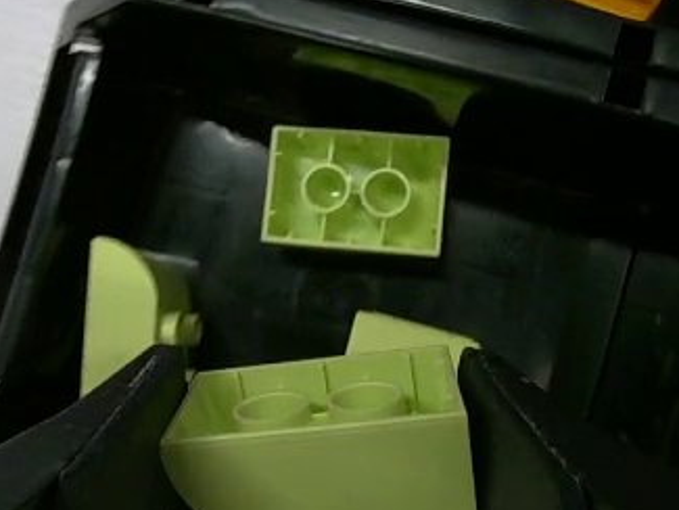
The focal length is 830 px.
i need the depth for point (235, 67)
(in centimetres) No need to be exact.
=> 22 centimetres
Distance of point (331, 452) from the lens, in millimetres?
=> 123 millimetres
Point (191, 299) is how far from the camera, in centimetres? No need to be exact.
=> 24 centimetres
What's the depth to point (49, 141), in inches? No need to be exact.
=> 9 inches
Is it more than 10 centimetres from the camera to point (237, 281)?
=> yes
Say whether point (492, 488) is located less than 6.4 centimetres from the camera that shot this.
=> no
